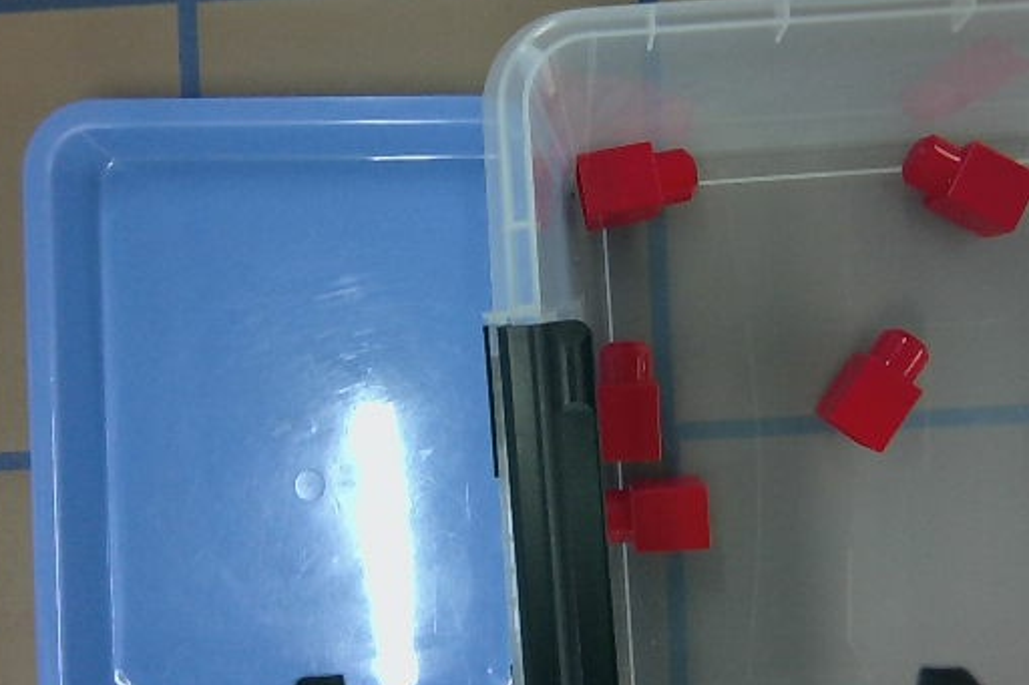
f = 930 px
open gripper how much for the red block at (873, 394)? 37 mm
Please tell me how long the red block at (873, 394) is. 57 mm
